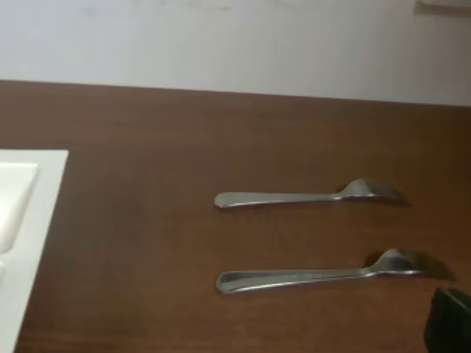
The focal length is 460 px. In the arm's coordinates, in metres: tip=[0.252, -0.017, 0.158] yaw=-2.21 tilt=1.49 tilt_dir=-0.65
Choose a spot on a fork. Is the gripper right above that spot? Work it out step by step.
Fork: pixel (401, 261)
Where the gripper would land: below the picture
Error right in the picture ≈ 0.169 m
Error up in the picture ≈ 0.204 m
Picture right, in the arm's axes = (cos(yaw), sin(yaw)) = (cos(-2.21), sin(-2.21)) = (-0.597, -0.803)
Picture up, in the arm's axes = (-sin(yaw), cos(yaw)) = (0.803, -0.597)
Move = error right × picture right + error up × picture up = 0.169 × (-0.597, -0.803) + 0.204 × (0.803, -0.597) = (0.063, -0.257) m
Goal = tip + move = (0.252, -0.017) + (0.063, -0.257) = (0.315, -0.274) m
Length of the move = √(0.063² + (-0.257)²) = 0.265 m
Lined up (within 0.02 m)? 0.265 ≥ 0.02, so no
